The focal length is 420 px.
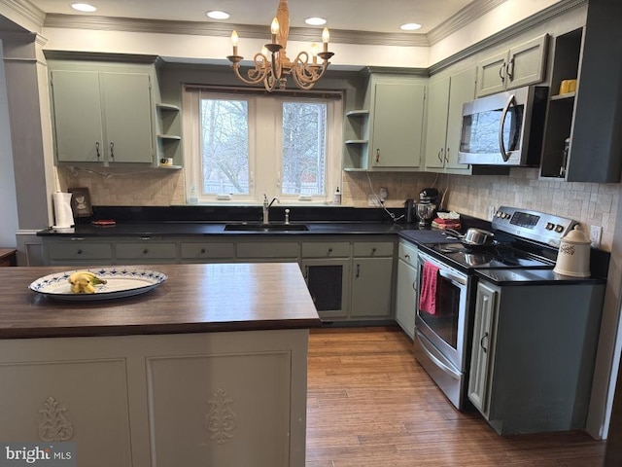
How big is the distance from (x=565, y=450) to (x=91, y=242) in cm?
354

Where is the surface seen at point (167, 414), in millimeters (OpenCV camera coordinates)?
(-557, 704, 1632)

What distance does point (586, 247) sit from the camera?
2.24 metres

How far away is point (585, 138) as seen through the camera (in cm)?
213

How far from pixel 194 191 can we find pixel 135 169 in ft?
1.86

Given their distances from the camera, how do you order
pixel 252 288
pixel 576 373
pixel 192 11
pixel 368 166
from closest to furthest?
1. pixel 252 288
2. pixel 576 373
3. pixel 192 11
4. pixel 368 166

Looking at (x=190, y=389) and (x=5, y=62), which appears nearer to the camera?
(x=190, y=389)

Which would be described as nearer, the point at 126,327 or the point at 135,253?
the point at 126,327

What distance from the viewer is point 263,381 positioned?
5.42 ft

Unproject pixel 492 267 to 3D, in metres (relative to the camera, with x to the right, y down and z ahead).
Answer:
(1.06, 0.20, 2.45)

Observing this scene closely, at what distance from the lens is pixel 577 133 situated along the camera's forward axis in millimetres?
2123

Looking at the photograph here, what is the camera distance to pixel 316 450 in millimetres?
2227

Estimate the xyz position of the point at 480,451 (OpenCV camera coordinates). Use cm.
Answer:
(91, 117, 225)

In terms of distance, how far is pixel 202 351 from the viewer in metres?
1.59

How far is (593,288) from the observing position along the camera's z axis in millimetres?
2240

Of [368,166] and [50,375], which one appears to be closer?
[50,375]

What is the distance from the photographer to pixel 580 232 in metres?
2.26

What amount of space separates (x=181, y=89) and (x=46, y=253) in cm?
184

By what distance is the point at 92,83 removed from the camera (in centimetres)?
349

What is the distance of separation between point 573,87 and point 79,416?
274cm

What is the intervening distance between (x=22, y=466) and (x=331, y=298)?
255cm

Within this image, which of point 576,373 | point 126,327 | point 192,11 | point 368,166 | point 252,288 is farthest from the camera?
point 368,166

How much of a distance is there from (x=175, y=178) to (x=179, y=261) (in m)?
0.93
